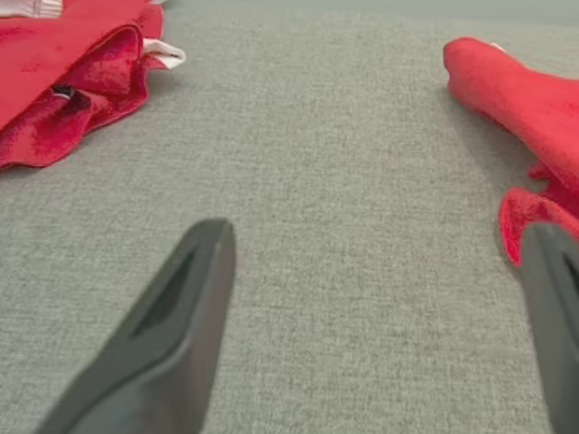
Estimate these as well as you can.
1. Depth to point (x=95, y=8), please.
16.5 in.
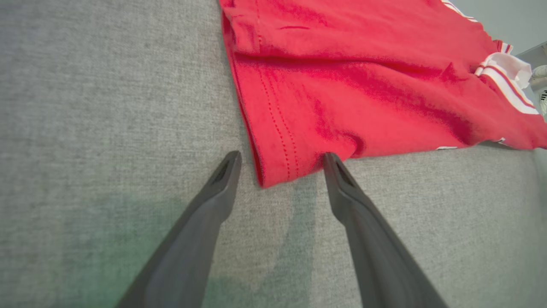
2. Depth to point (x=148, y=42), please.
3.8 in.
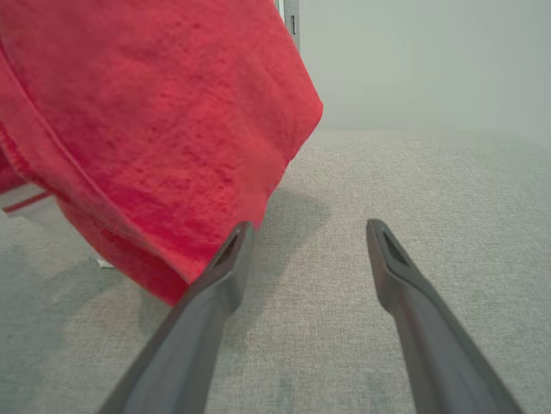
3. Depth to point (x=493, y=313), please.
6.8 in.
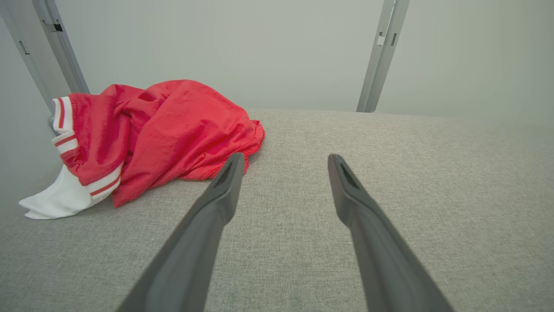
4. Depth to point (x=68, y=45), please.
25.0 in.
